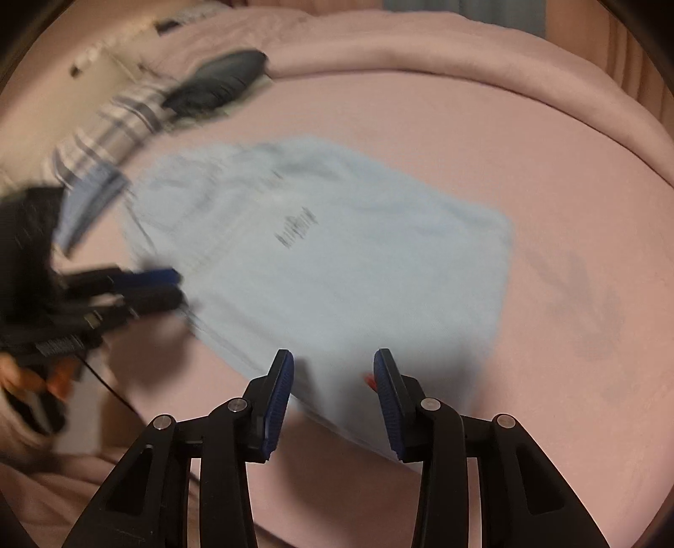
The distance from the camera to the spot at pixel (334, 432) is 0.13 m.
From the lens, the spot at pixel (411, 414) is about 0.07 m away.
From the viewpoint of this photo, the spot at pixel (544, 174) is 0.20 m away.
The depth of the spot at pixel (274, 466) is 0.12 m.
